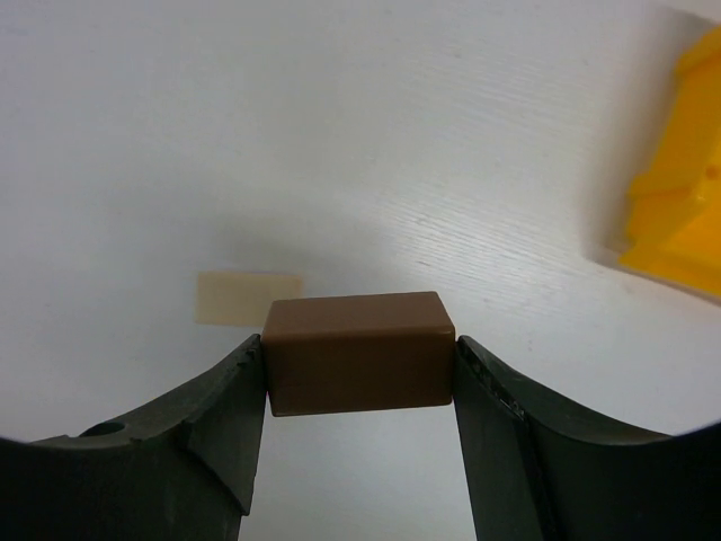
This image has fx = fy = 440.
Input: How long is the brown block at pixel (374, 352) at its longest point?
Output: 5.6 centimeters
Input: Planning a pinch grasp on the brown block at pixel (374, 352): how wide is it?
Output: 3.7 centimeters
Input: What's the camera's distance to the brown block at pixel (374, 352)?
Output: 13.0 centimeters
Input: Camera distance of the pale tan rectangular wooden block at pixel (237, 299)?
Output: 26.0 centimeters
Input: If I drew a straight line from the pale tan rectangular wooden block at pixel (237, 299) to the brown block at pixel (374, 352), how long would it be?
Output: 15.2 centimeters
